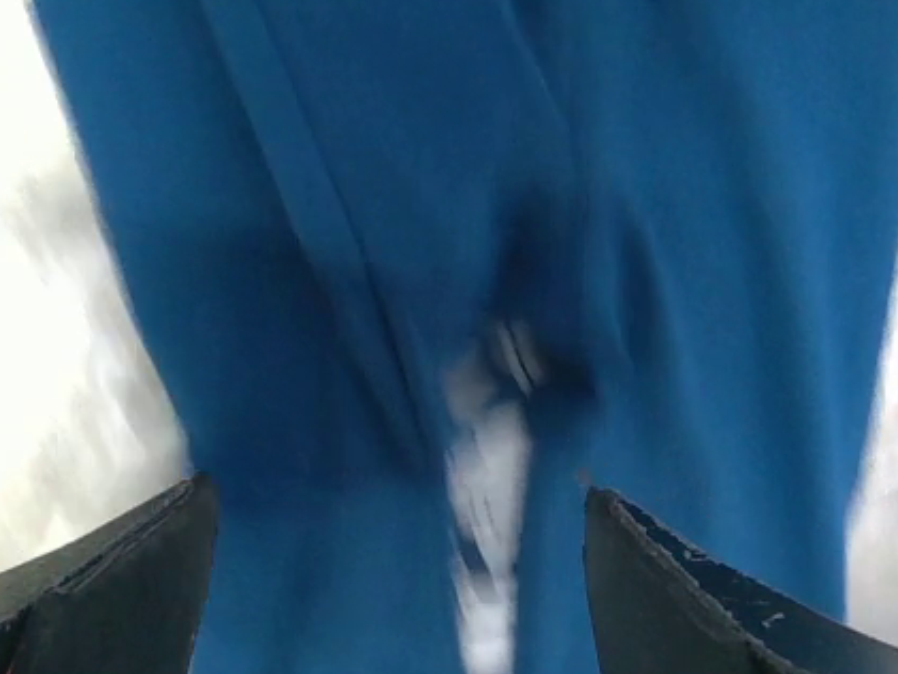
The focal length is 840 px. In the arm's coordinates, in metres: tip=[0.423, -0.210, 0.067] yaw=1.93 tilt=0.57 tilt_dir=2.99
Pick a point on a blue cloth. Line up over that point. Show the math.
Blue cloth: at (387, 120)
Spot straight below the gripper: (345, 408)
Gap right in the image ≈ 0.011 m
Gap up in the image ≈ 0.062 m
Image right, in the arm's axes = (cos(yaw), sin(yaw)) = (cos(1.93), sin(1.93)) = (-0.352, 0.936)
Image up, in the arm's axes = (-sin(yaw), cos(yaw)) = (-0.936, -0.352)
Move = gap right * image right + gap up * image up = 0.011 * (-0.352, 0.936) + 0.062 * (-0.936, -0.352) = (-0.062, -0.012) m
New position = tip + move = (0.423, -0.210) + (-0.062, -0.012) = (0.361, -0.222) m
Distance to move = sqrt((-0.062)^2 + (-0.012)^2) = 0.063 m
Already lined up (within 0.02 m)? 0.063 >= 0.02, so no
